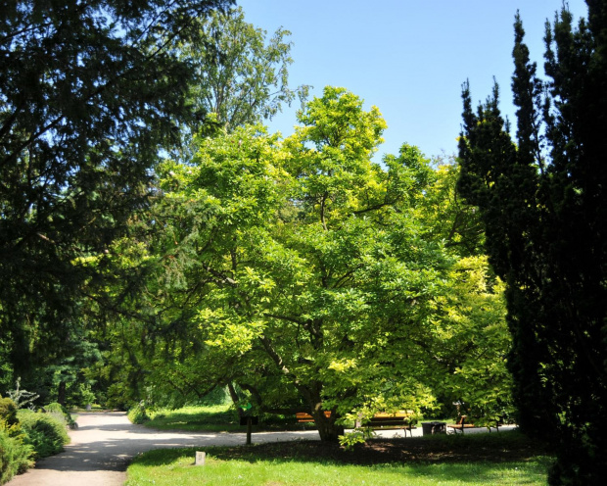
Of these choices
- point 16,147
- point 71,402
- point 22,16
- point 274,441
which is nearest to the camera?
point 22,16

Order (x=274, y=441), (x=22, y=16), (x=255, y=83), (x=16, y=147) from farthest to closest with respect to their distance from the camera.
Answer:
(x=255, y=83) → (x=274, y=441) → (x=16, y=147) → (x=22, y=16)

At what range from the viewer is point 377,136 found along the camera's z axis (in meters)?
14.8

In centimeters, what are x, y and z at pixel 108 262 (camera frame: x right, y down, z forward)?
(-297, 29, 715)

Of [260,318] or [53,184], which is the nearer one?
[53,184]

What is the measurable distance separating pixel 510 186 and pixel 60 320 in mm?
6416

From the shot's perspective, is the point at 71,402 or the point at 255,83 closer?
the point at 255,83

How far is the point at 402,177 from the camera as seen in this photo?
42.4 feet

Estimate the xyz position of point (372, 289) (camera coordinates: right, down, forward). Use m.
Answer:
(1.60, 1.08, 10.92)

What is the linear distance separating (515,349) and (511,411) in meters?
5.60

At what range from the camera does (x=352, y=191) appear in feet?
44.3

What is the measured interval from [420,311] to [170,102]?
7.04 m

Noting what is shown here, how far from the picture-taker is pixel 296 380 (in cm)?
1266

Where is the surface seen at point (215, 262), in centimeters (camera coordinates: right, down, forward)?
(-238, 52, 1278)

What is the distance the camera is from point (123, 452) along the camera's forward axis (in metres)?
14.1

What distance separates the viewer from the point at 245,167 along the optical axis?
1219 cm

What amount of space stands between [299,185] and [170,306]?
4.75m

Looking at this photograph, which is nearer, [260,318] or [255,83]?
[260,318]

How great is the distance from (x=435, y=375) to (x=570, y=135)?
22.9 ft

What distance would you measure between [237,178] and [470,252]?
7.24m

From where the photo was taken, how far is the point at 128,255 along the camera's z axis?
26.7 ft

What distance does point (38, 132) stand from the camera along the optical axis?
6086 millimetres

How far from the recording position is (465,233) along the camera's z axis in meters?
14.0
